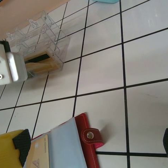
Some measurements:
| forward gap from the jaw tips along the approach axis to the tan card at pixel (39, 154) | 9.3 cm |
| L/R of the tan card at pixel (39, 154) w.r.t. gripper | Left |
